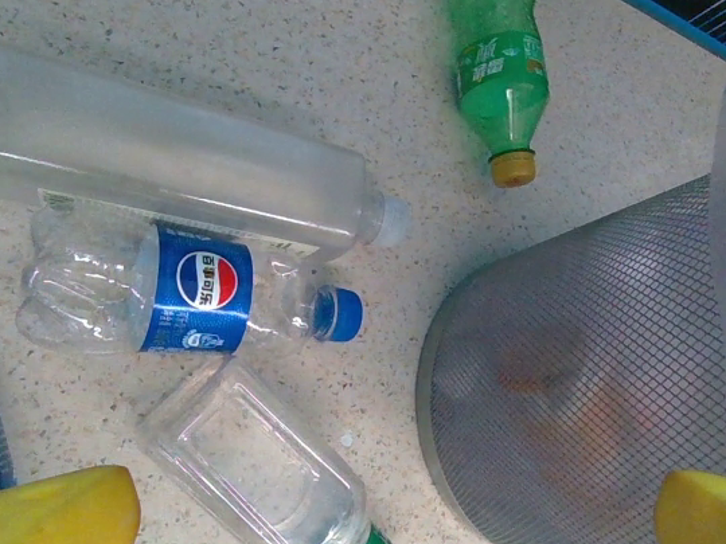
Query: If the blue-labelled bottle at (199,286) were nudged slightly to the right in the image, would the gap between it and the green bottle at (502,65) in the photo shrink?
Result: yes
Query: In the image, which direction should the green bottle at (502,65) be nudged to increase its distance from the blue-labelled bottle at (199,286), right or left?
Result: right
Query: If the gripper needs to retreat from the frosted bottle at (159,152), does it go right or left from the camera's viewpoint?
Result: right
